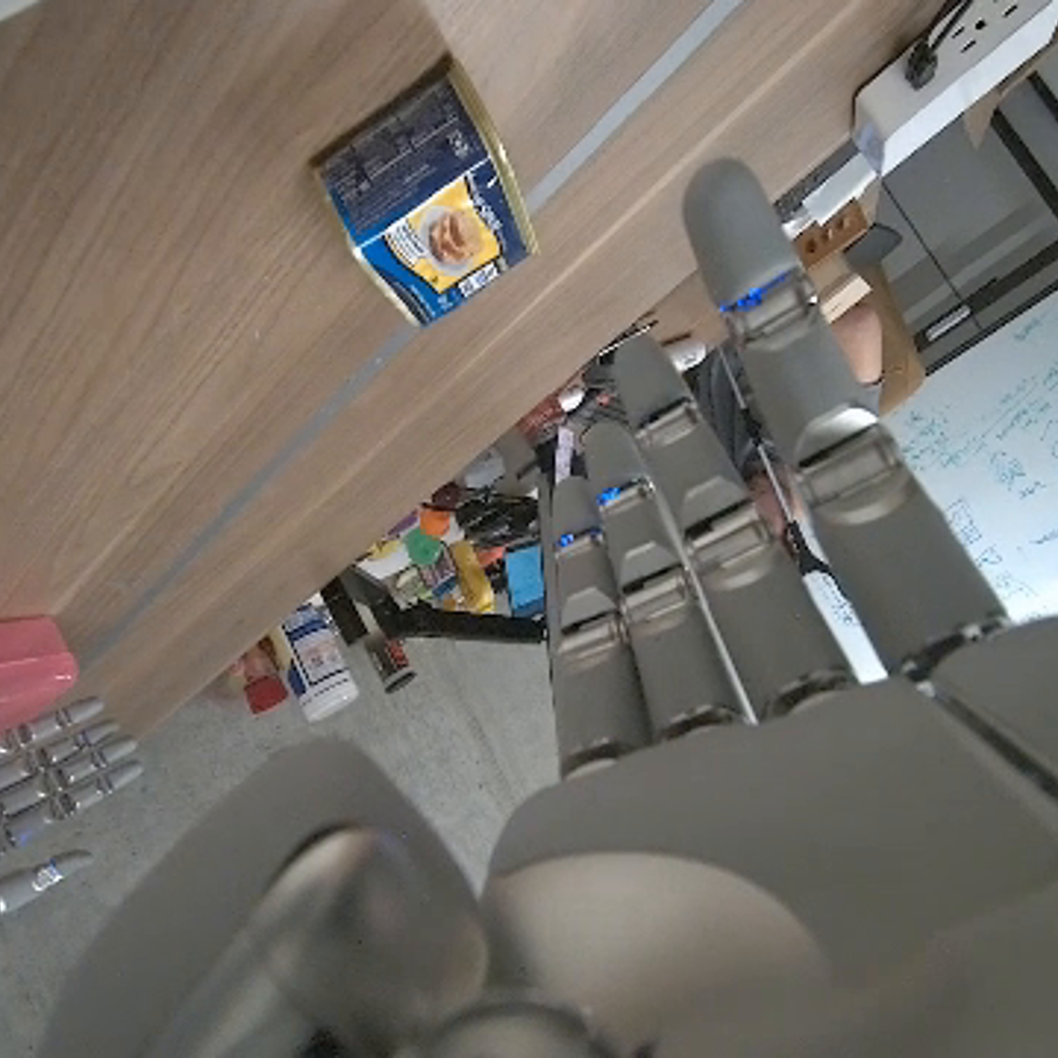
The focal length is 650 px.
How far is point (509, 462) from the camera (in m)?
1.307
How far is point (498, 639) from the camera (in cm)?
120.8
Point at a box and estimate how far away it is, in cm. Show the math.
Position in the image: (433, 198)
Endpoints: (356, 251), (502, 147)
Apparent size = sqrt((502 - 356)**2 + (251 - 147)**2) = 179 px
True size ~ 7.9 cm
Depth = focal length * true size / apparent size = 650 * 7.9 / 179 = 28.7 cm
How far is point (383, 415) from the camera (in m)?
0.552
